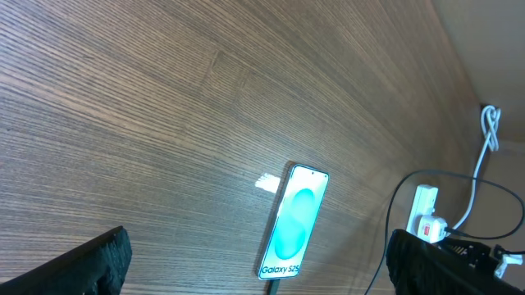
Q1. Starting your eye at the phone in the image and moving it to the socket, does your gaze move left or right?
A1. right

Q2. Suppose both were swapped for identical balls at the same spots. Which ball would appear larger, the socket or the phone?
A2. the phone

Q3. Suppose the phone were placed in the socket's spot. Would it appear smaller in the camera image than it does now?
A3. yes

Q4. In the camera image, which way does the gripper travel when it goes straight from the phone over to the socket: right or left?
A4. right

